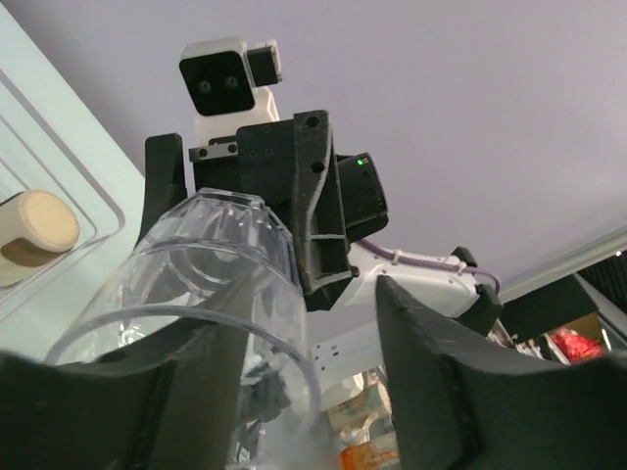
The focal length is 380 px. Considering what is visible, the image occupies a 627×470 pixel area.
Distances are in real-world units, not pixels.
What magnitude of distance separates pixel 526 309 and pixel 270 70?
3.423ft

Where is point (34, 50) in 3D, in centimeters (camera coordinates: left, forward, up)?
(45.7, 61.4, 30.4)

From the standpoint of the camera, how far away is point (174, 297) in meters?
0.109

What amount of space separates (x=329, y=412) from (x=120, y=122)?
781 millimetres

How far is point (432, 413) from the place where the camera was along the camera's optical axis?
0.260ft

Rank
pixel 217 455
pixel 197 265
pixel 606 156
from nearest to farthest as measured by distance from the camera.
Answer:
pixel 217 455 < pixel 197 265 < pixel 606 156

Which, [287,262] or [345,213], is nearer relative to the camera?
[287,262]

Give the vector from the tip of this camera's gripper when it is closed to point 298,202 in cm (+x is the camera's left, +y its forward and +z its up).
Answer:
(0.8, 4.6, 3.6)

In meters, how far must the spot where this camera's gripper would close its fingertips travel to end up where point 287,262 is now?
0.016

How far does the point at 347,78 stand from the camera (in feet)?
2.288

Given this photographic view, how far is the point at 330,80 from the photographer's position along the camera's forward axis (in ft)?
2.294

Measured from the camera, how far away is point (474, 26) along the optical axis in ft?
2.160

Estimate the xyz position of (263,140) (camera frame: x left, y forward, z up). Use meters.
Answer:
(0.034, 0.239, 0.061)

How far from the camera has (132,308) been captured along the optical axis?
10.1cm

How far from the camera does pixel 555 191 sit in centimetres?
79.0

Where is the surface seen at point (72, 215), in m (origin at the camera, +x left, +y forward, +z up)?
(0.254, 0.395, 0.023)

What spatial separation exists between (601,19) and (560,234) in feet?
1.352

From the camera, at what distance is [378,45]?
673mm

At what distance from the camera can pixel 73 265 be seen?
0.485 metres

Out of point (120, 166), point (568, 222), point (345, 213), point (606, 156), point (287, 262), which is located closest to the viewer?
point (287, 262)

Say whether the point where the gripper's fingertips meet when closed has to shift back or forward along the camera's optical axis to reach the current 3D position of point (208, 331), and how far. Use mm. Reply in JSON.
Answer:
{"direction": "back", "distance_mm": 57}

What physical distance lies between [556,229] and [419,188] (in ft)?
1.065

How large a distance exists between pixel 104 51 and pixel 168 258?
2.397ft

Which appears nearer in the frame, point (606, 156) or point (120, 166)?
point (120, 166)

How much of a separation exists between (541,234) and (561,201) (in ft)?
0.265

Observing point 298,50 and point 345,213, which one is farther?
point 298,50

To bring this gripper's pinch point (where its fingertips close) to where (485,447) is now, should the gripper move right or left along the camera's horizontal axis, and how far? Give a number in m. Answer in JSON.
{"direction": "right", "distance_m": 0.029}
